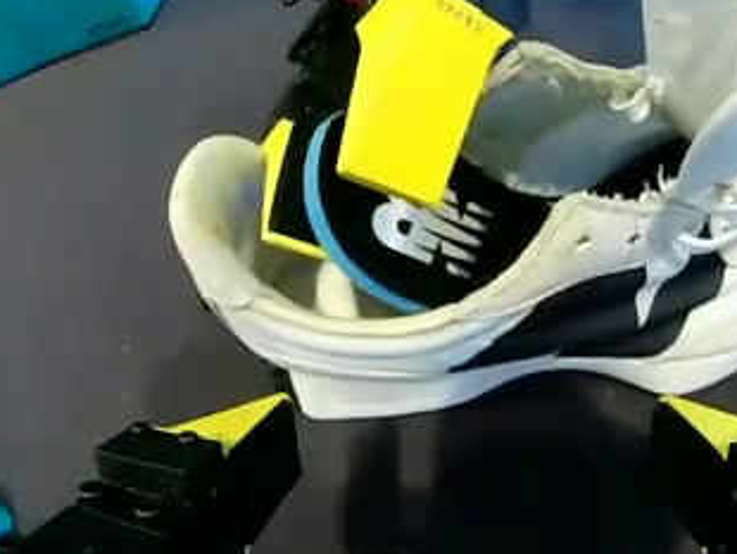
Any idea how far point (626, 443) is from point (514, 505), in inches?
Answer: 2.1
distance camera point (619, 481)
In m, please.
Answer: 0.175
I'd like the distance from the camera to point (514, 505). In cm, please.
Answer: 18.4
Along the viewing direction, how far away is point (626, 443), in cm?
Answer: 18.0
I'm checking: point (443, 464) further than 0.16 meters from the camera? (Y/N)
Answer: Y
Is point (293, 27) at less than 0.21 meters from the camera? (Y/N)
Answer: N
